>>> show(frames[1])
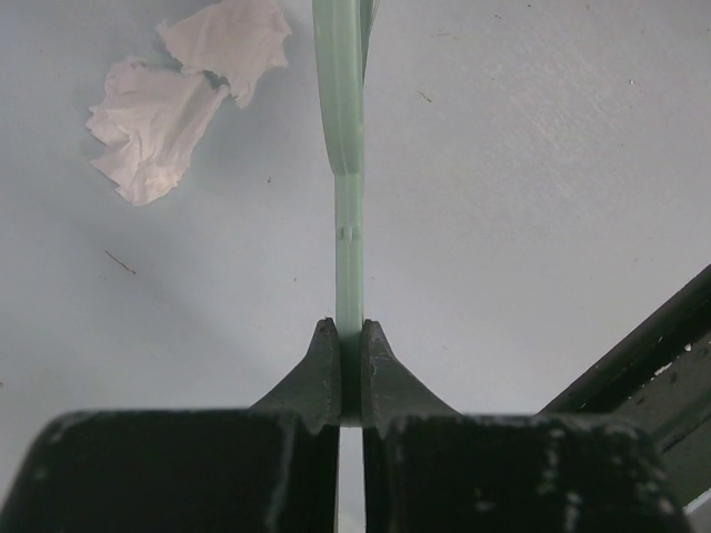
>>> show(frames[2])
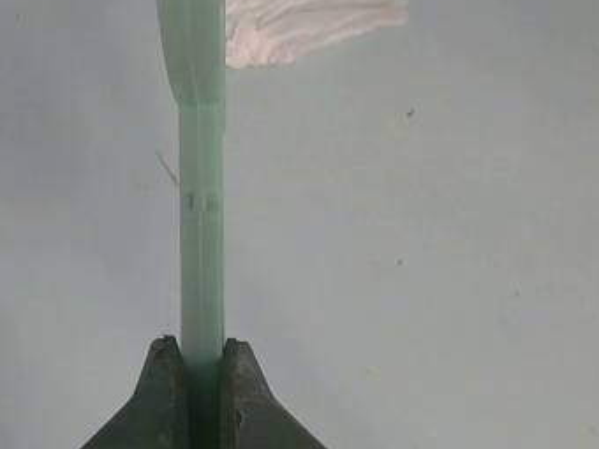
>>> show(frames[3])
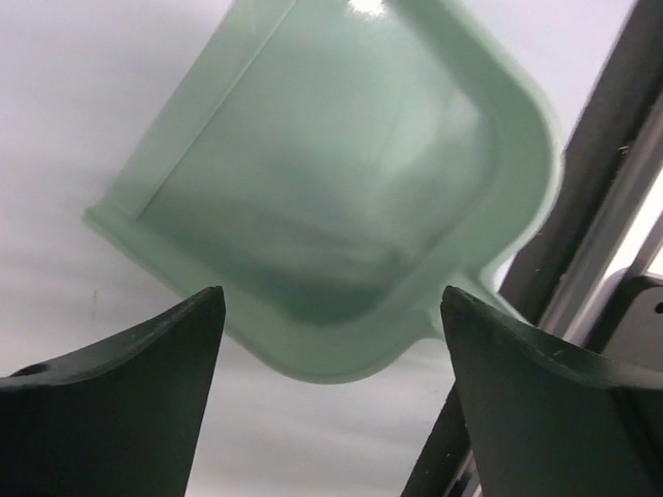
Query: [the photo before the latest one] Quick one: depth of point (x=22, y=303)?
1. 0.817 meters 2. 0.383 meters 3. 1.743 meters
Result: 2
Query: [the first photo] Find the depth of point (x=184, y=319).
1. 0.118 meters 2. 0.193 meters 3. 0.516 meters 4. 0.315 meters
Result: 4
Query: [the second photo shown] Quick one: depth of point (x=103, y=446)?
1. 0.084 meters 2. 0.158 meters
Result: 1
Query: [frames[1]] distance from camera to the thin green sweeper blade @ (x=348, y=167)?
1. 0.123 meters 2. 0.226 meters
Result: 1
